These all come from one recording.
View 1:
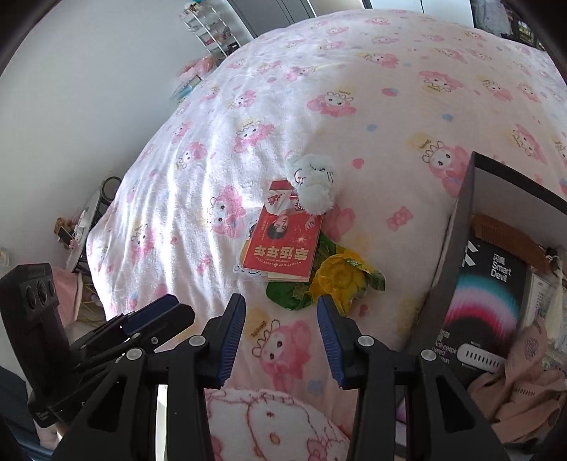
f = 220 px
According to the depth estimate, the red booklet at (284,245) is 262 mm from the camera.
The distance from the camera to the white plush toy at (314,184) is 238 mm.
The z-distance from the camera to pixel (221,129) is 423 mm.
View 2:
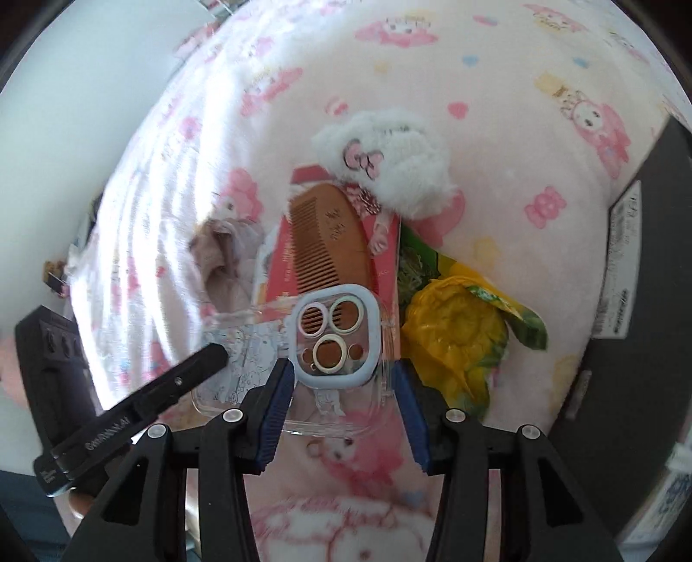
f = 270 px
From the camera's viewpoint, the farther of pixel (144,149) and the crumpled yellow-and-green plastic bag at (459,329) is pixel (144,149).
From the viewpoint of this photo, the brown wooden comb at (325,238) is 159 mm away.
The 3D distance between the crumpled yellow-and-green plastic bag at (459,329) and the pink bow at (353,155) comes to 115 mm.
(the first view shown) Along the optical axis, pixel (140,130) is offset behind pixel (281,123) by 1149 mm.
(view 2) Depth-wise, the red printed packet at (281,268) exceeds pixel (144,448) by 122 mm.
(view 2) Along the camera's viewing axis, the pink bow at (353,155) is 144 mm out.
